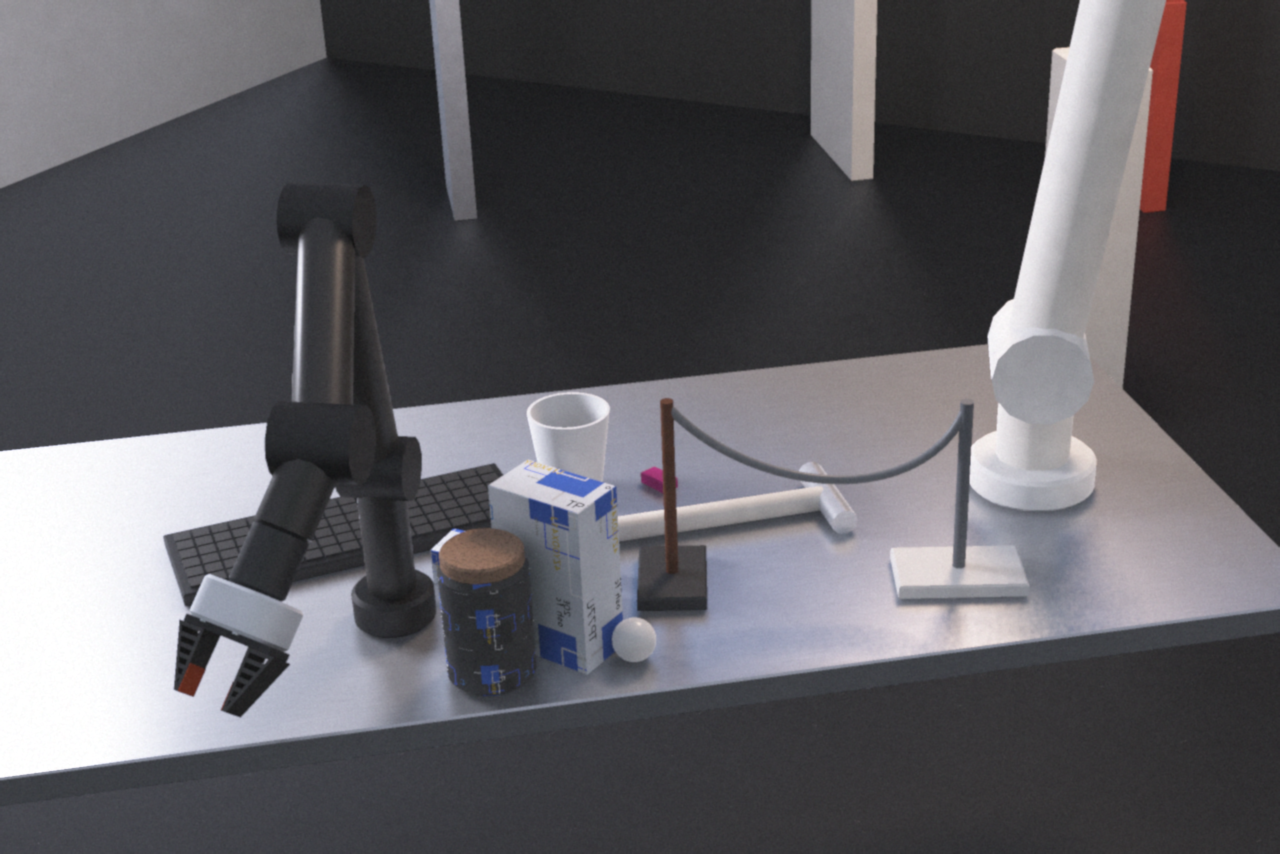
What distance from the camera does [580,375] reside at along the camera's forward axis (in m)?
3.581

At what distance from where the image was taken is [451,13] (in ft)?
13.748

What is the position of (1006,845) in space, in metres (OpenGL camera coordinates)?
(0.470, -0.536, -2.263)

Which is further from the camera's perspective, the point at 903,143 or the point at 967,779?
the point at 903,143

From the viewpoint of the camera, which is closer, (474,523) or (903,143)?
(474,523)

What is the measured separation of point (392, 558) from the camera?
162.1cm

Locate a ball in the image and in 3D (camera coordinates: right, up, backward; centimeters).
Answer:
[634,639], at (-0.5, -18.9, -157.1)

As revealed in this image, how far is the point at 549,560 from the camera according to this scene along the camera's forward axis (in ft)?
5.076

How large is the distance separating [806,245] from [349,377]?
9.659 feet

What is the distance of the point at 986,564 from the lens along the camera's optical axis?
1693 millimetres

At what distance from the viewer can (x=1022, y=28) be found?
185.19 inches

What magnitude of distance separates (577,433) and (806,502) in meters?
0.245

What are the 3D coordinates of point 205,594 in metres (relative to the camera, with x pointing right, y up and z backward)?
(-0.312, -0.120, -1.268)

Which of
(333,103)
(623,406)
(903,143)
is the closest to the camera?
(623,406)

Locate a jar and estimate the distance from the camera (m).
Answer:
[486,612], 1.510 m

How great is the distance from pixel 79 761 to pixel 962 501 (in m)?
0.821

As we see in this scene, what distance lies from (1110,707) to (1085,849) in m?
0.317

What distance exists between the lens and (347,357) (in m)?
1.340

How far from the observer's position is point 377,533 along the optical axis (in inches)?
63.30
